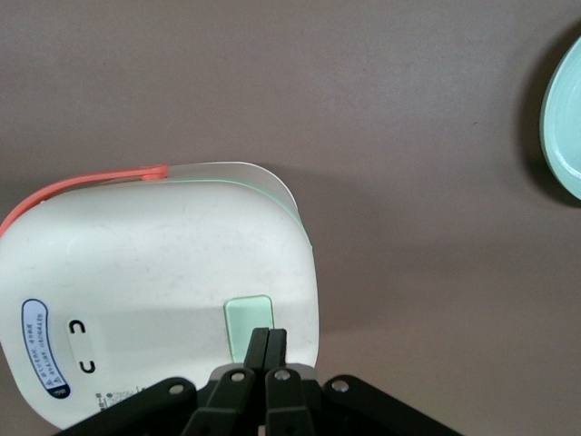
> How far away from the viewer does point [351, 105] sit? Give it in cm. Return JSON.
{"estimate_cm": 33.6}
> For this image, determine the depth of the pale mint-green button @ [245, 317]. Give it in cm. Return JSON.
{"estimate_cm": 18.7}
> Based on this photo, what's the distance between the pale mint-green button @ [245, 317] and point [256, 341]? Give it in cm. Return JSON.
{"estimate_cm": 5.4}
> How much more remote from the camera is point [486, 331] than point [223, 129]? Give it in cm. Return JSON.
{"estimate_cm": 7.2}
